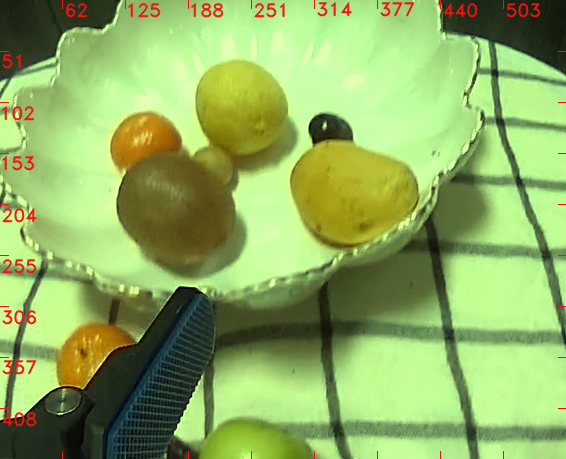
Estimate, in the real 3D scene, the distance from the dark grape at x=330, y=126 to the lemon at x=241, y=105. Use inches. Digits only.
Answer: 2.1
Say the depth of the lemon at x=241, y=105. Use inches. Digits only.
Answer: 11.6
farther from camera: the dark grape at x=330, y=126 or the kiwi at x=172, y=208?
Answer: dark grape
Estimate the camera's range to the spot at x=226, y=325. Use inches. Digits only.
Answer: 10.9
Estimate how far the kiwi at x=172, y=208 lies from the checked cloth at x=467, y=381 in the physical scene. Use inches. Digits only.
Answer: 6.5
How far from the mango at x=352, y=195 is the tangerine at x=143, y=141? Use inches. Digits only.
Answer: 5.3
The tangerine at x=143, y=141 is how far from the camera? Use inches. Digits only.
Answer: 12.0
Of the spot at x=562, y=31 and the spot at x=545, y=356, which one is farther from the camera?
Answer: spot at x=562, y=31
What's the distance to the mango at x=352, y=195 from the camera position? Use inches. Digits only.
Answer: 9.8
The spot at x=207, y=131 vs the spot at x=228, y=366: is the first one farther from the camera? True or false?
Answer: true
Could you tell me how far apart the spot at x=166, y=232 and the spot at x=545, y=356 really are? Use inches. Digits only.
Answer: 7.8
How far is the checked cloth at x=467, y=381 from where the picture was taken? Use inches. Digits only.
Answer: 9.3
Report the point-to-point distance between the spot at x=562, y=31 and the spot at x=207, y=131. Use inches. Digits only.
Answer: 32.9
